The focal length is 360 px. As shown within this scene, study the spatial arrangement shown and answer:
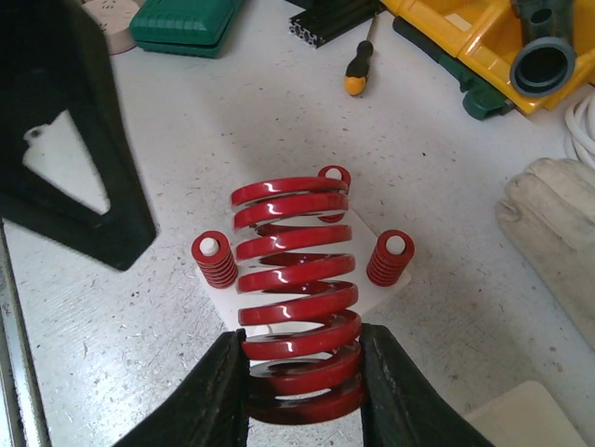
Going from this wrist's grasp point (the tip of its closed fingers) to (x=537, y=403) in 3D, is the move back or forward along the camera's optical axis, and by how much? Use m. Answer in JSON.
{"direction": "forward", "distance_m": 0.127}

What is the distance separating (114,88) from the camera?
109 millimetres

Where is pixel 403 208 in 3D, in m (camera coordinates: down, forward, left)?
(-0.014, 0.376, -0.114)

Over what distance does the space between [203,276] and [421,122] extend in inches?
12.26

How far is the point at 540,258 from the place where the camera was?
12.86 inches

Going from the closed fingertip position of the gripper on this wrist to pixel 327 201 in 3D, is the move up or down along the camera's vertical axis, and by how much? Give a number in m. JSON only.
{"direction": "up", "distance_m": 0.038}

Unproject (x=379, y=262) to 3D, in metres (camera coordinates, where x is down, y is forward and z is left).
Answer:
(0.032, 0.287, -0.067)

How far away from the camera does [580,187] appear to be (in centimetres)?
35.3

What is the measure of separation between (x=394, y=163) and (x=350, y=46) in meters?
0.217

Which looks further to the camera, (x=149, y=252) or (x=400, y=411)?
(x=149, y=252)

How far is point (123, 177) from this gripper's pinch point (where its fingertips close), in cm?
6.8

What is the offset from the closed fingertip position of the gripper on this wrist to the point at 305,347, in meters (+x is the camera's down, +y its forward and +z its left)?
(-0.004, -0.012, -0.002)

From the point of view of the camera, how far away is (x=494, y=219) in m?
0.368

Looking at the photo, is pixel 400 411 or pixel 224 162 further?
pixel 224 162

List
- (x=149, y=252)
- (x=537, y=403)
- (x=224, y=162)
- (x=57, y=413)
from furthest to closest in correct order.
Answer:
(x=224, y=162)
(x=149, y=252)
(x=57, y=413)
(x=537, y=403)

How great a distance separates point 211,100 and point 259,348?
0.429 metres

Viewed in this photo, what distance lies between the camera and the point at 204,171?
401 mm

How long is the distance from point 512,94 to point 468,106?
1.89 inches

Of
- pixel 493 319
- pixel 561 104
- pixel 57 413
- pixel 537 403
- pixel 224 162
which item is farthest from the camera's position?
pixel 561 104

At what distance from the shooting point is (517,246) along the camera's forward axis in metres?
0.339

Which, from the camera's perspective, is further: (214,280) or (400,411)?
(214,280)

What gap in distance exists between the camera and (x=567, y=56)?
0.359 metres

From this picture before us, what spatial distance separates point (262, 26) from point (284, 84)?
5.32 inches

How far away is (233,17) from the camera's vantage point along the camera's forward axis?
0.534 metres

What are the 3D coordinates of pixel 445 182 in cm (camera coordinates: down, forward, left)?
(-4.3, 39.2, -16.5)

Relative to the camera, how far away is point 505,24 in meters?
0.434

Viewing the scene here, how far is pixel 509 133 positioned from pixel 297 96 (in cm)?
26.1
